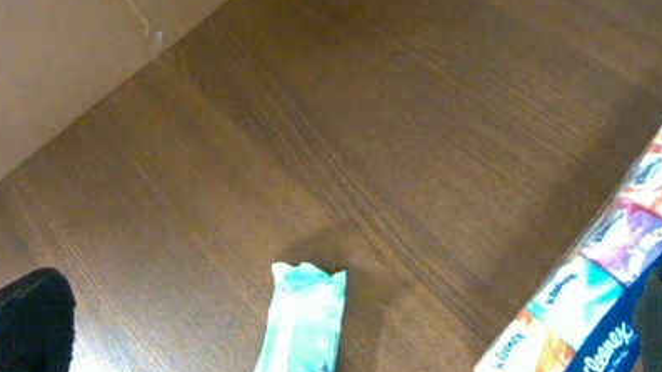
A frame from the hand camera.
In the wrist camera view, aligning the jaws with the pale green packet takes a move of 5.4 cm to the left and 25.2 cm down.
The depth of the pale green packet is 38.0 cm.
